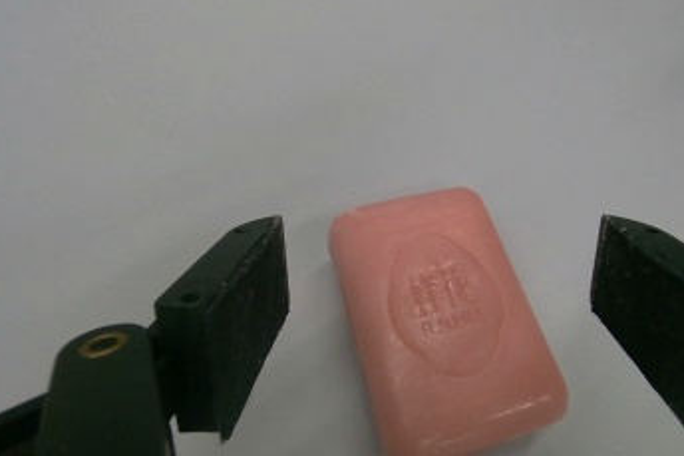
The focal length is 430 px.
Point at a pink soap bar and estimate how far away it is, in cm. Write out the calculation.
Position in the image: (462, 371)
Edge pixels: (355, 346), (526, 300)
Apparent size = √((526 − 355)² + (346 − 300)²) = 177 px
Real size ≈ 5.2 cm
Depth = focal length × real size ÷ apparent size = 430 × 5.2 ÷ 177 = 12.6 cm
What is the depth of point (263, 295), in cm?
8.5
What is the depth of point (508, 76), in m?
0.217
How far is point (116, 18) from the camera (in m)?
0.211
